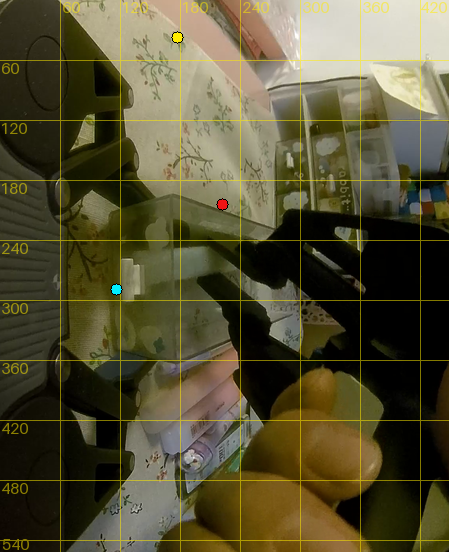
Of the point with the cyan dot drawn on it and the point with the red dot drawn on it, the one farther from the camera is the point with the red dot drawn on it.
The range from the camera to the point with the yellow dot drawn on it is 181 millimetres.
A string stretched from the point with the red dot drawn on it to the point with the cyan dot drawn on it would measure 124 millimetres.
